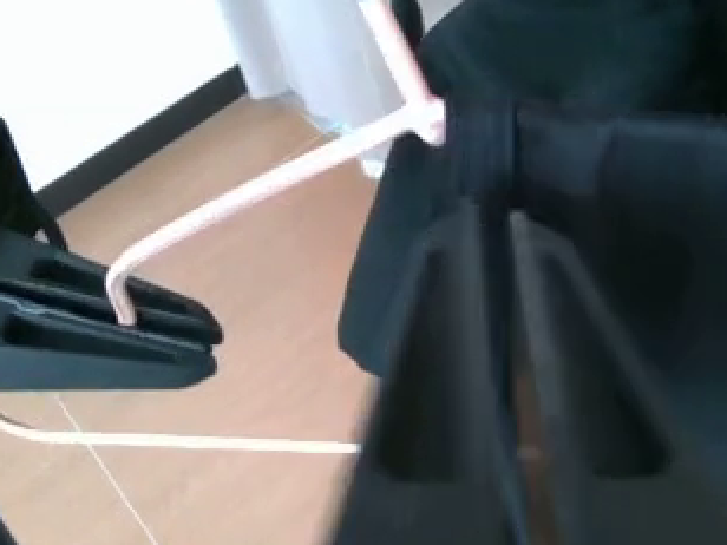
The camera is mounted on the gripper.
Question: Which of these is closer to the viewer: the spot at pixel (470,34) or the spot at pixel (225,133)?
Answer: The spot at pixel (470,34)

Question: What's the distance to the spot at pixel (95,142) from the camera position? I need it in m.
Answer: 1.64 m

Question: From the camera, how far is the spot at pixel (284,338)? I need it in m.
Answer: 1.43 m

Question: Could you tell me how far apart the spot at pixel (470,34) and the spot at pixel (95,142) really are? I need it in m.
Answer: 1.38 m

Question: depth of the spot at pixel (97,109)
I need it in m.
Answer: 1.61 m

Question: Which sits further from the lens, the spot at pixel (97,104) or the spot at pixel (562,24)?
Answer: The spot at pixel (97,104)

